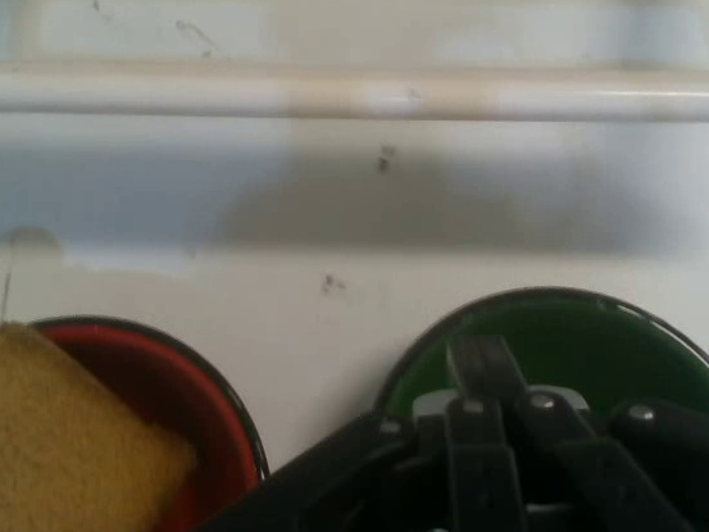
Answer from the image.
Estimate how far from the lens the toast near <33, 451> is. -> 27.7 cm.
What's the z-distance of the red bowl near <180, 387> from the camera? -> 30.4 cm.
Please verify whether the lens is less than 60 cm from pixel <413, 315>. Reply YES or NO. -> YES.
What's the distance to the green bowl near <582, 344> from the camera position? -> 32.0 cm.
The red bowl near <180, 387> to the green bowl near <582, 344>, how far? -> 16.3 cm.
